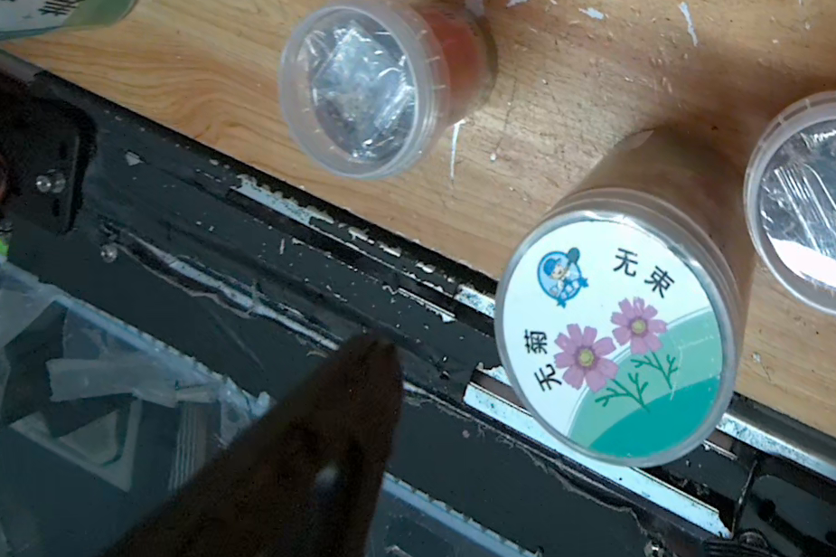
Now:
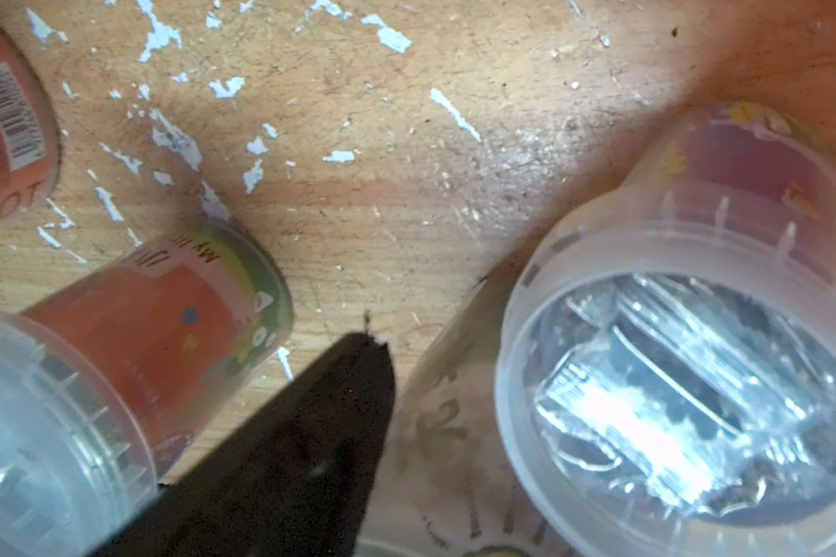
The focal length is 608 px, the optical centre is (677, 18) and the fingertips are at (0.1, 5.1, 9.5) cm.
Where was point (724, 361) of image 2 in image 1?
out of view
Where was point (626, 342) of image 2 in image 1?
[827, 162]
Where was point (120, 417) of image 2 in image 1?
[447, 96]
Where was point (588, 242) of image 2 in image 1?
out of view
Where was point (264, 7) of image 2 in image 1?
out of view
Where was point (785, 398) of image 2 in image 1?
out of view
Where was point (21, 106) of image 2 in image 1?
out of view
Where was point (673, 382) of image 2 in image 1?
out of view
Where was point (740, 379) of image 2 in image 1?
out of view
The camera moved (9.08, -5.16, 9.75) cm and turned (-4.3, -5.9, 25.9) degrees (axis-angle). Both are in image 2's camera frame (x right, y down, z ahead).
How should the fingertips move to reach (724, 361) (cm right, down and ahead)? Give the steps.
Match in image 1: out of view, so can't triangulate
Depth by eye: about 9.8 cm
Right of the camera: about 0.8 cm
Down from the camera: about 5.1 cm
Offset = (right, down, depth) - fingertips = (0.8, 5.1, 9.8) - (0.1, 5.1, 9.5) = (0.7, 0.0, 0.3) cm
Between the fingers? yes
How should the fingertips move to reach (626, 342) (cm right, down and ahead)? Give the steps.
Match in image 1: (827, 162)
Lens distortion: small
Corrected for the turn = (827, 162) rotated by (4.3, 5.9, -25.9) degrees = (931, 25)
Parallax in y = 25 - 342 = -317 px
Pixels from centre = 25 - 18 = 7 px
Depth = (focal length * move down - pixels from centre * move ahead) / parallax = (608 * (-5.16) - 7 * 9.75) / (-317) = (-3137.28 - 68.25) / (-317) = -3205.53 / (-317) = 10.1 cm
Right of the camera: about -0.8 cm
Down from the camera: about 5.0 cm
Offset = (right, down, depth) - fingertips = (-0.8, 5.0, 10.1) - (0.1, 5.1, 9.5) = (-0.9, -0.1, 0.6) cm
Between the fingers? maybe
